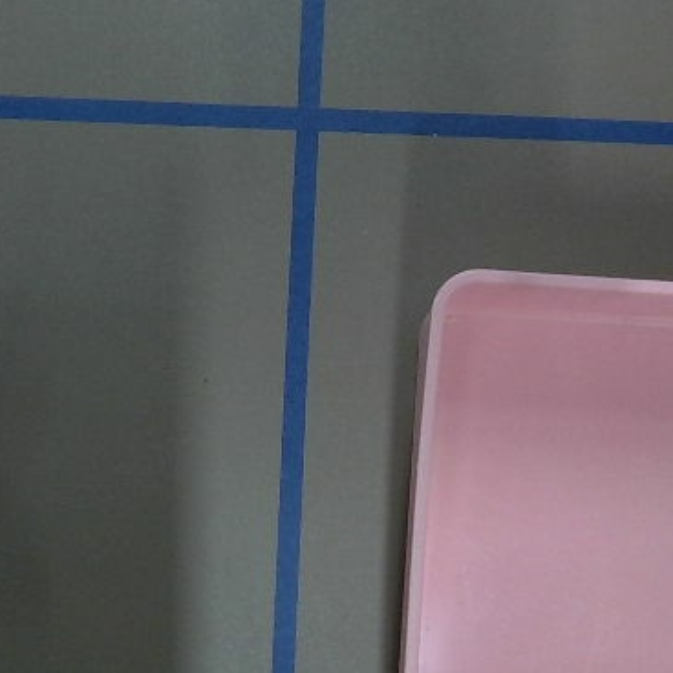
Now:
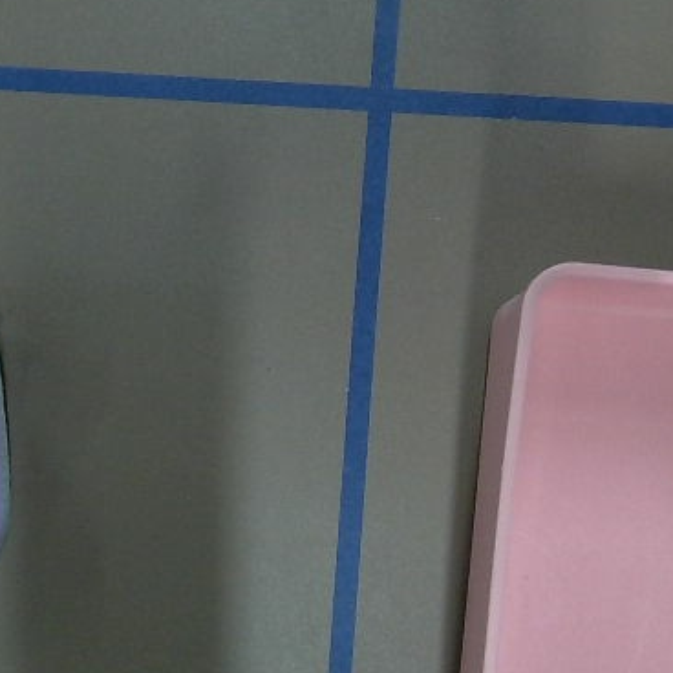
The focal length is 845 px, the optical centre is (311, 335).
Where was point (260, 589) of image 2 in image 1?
[203, 597]
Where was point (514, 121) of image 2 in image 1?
[436, 138]
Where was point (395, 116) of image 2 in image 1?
[322, 134]
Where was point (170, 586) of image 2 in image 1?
[115, 596]
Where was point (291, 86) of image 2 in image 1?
[222, 108]
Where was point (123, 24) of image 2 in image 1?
[57, 51]
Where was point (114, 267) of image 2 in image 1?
[53, 286]
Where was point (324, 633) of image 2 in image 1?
[266, 637]
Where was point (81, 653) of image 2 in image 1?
[28, 666]
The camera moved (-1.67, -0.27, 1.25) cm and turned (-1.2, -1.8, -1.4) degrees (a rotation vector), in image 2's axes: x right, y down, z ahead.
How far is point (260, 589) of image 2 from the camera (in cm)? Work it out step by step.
In image 1: (203, 597)
Lens distortion: small
With the camera's turn undone = (203, 597) rotated by (1.2, 1.8, 1.4) degrees = (224, 574)
Disparity in x = 224 − 260 = -36 px
Pixels from centre = 224 − 311 = -87 px
Depth = (focal length × move right − pixels from centre × move ahead) ÷ disparity = (845 × (-1.67) − (-87) × 1.25) ÷ (-36) = (-1411.15 − (-108.75)) ÷ (-36) = -1302.4 ÷ (-36) = 36.2 cm
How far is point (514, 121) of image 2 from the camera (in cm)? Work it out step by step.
In image 1: (436, 138)
Lens distortion: small
With the camera's turn undone = (436, 138) rotated by (1.2, 1.8, 1.4) degrees = (469, 122)
Disparity in x = 469 − 514 = -45 px
Pixels from centre = 469 − 311 = 158 px
Depth = (focal length × move right − pixels from centre × move ahead) ÷ disparity = (845 × (-1.67) − 158 × 1.25) ÷ (-45) = (-1411.15 − 197.5) ÷ (-45) = -1608.65 ÷ (-45) = 35.7 cm
